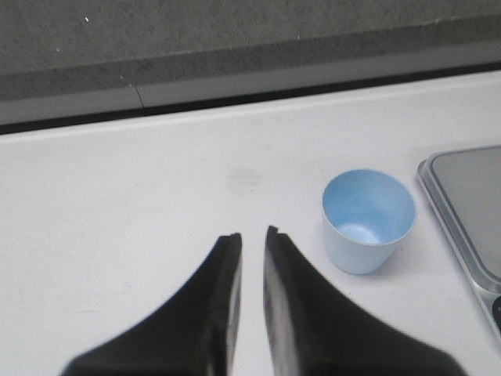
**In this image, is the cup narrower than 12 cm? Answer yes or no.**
Yes

